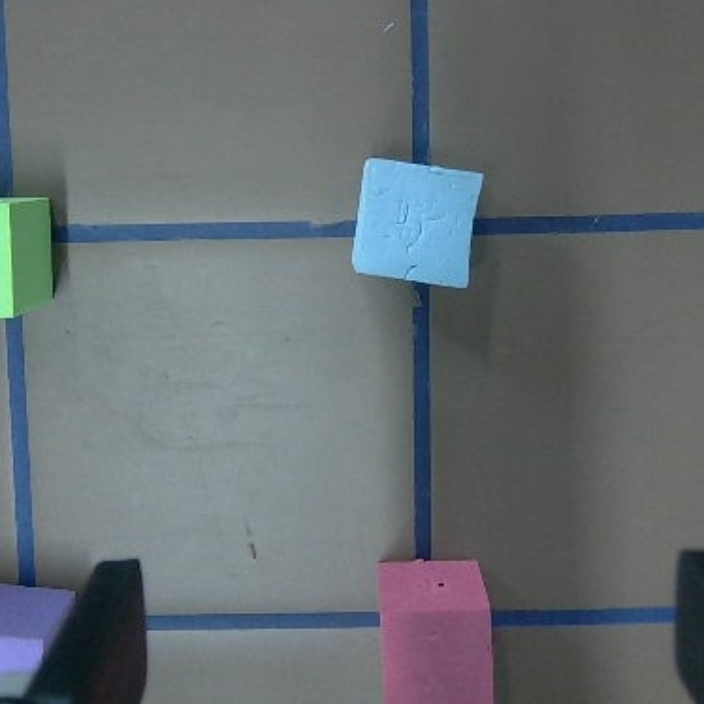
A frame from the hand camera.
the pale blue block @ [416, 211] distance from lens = 44.5 cm
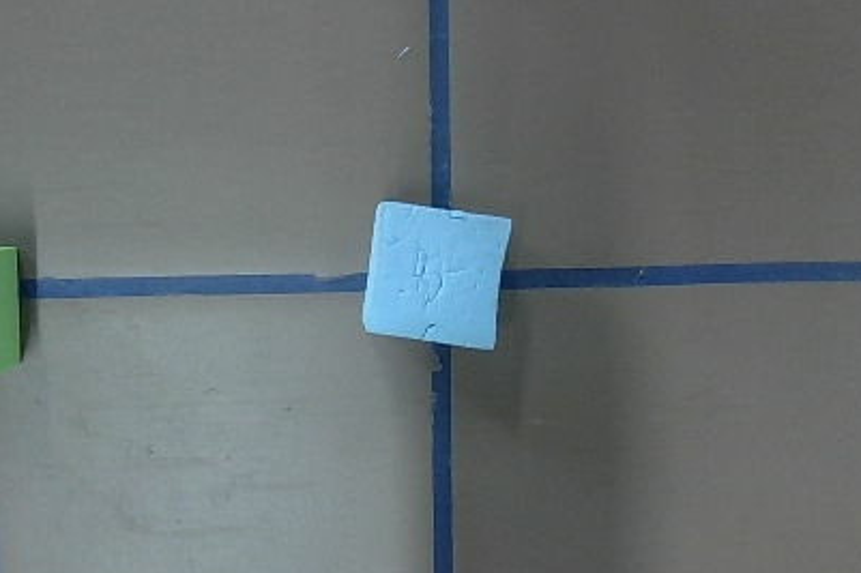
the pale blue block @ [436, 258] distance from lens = 44.4 cm
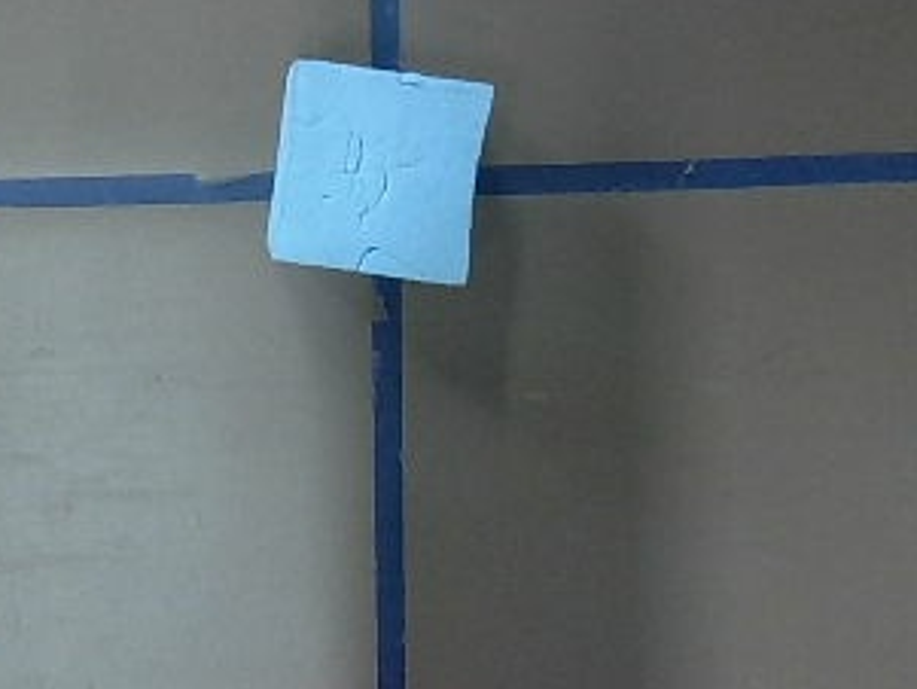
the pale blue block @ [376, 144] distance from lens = 41.2 cm
